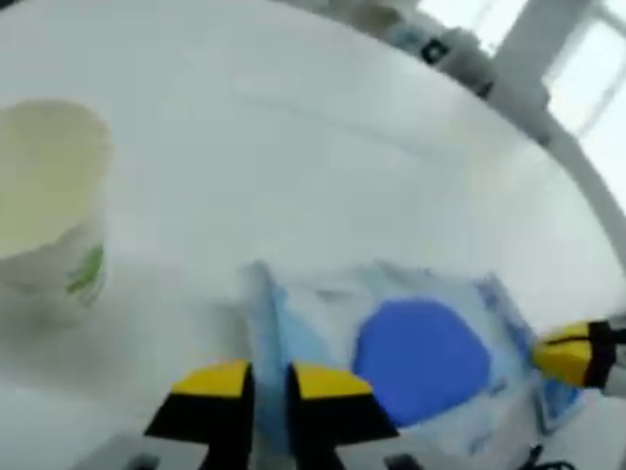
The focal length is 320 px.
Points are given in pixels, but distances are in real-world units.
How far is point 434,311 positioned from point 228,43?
38.8cm

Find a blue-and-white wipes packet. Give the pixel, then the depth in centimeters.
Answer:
(418,351), 16.1 centimeters

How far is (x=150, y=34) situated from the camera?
0.983 feet

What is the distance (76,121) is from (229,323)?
0.115m

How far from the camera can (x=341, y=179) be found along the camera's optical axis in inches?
10.23

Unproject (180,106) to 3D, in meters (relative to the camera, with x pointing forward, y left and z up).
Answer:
(0.233, 0.108, 0.109)

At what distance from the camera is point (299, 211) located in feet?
0.709

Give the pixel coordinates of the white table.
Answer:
(269, 136)

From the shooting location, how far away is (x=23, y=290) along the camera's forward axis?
70 mm

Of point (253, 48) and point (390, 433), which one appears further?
point (253, 48)

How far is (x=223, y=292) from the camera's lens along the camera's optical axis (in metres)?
0.157

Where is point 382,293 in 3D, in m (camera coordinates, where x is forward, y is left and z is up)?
(0.184, -0.042, -0.035)

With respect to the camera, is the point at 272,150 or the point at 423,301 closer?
the point at 423,301

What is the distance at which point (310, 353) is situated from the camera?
13.5cm

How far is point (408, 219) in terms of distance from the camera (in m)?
0.269

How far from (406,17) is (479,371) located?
3.087 m

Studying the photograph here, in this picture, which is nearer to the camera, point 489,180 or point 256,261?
point 256,261

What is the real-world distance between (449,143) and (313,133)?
277 millimetres

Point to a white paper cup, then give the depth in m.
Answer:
(24, 203), 0.063 m

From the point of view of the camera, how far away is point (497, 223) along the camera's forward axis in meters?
0.360
